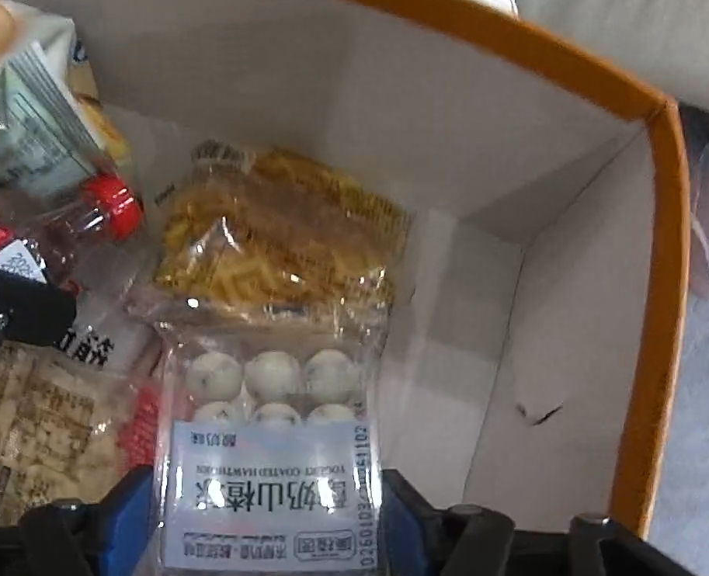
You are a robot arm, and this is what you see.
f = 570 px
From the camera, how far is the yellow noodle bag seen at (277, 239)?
19.5 cm
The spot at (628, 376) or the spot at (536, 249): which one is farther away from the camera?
The spot at (536, 249)
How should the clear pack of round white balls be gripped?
Gently by its sides, without crushing the contents.
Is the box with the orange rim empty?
No, it has items inside.
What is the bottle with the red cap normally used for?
Holding a liquid.
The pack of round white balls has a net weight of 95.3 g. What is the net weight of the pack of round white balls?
The pack of round white balls has a net weight of 95.3 g.
